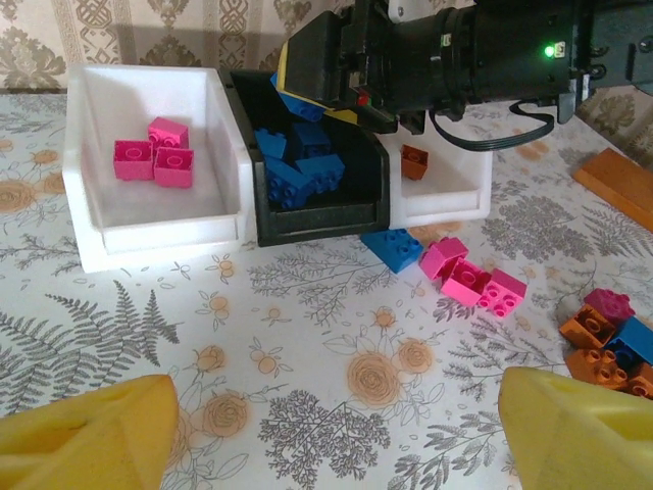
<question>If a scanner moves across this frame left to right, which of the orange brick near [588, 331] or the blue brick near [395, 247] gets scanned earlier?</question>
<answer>The blue brick</answer>
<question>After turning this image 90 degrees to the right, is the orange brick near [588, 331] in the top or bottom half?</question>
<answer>Bottom</answer>
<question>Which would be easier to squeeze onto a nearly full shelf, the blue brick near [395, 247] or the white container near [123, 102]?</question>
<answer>The blue brick</answer>
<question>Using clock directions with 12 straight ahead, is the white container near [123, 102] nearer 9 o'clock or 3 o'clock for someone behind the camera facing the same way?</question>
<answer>9 o'clock</answer>
